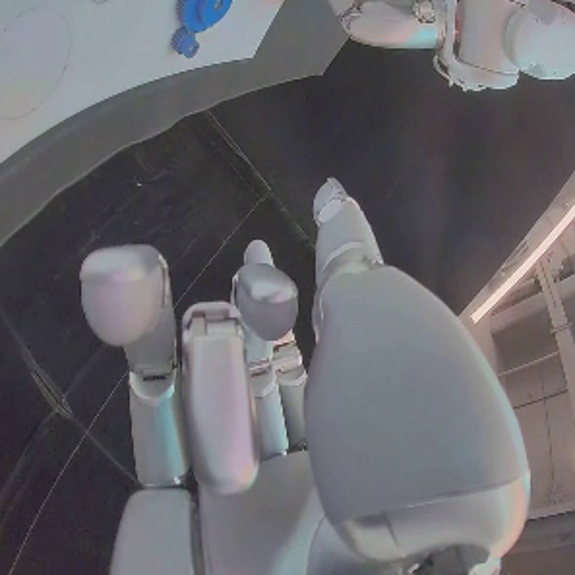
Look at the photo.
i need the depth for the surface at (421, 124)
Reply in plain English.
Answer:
The camera is separated from the surface at (421, 124) by 0.691 m.
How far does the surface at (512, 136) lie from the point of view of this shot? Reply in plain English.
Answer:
From the viewpoint of this photo, the surface at (512, 136) is 0.604 m away.
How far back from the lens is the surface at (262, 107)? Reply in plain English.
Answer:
From where the picture was taken, the surface at (262, 107) is about 0.783 m away.
